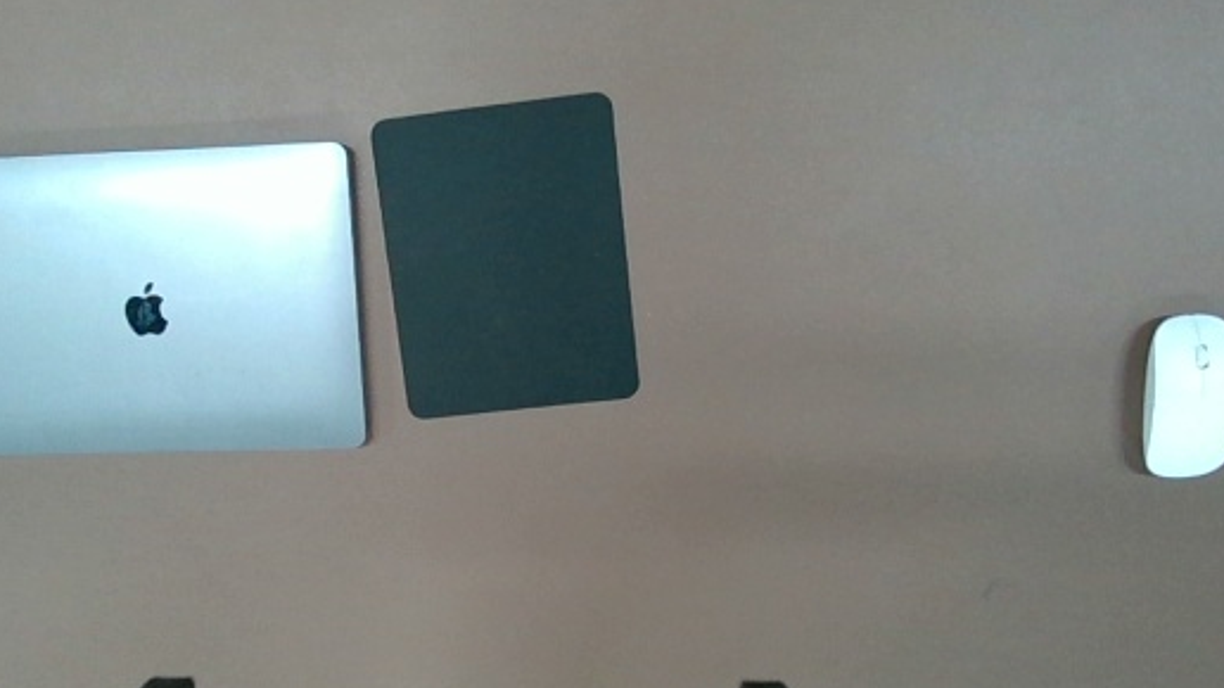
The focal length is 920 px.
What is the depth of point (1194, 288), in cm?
61.7
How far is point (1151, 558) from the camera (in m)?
0.650
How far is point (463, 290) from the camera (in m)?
0.634
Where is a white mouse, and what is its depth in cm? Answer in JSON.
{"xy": [1194, 376], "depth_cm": 60.1}
